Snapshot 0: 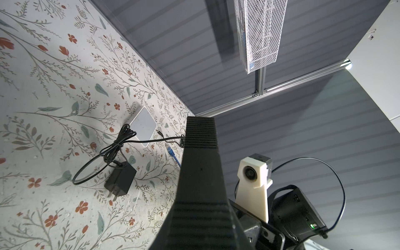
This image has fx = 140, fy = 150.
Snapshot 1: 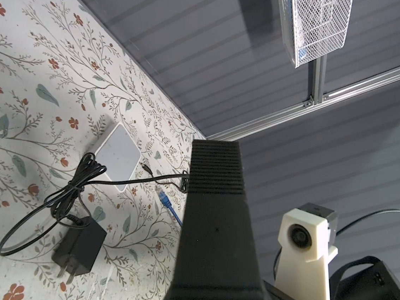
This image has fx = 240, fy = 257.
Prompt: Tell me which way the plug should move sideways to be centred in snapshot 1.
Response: right

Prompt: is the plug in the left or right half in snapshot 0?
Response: left

